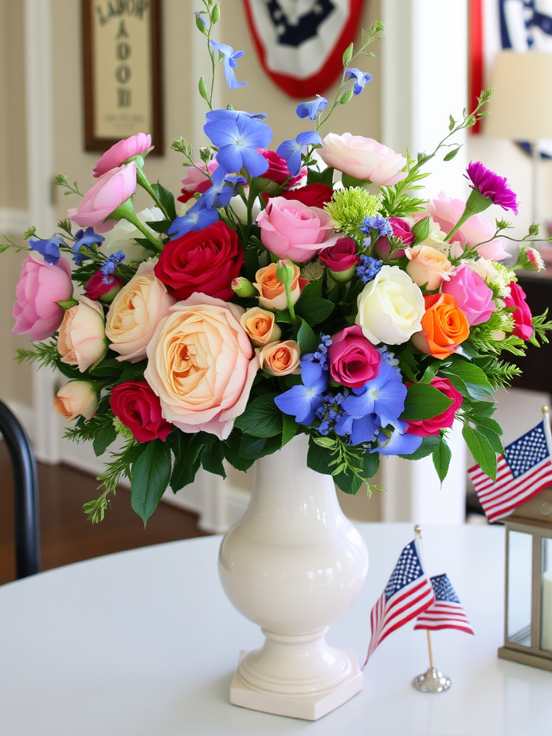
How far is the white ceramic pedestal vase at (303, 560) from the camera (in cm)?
109.8
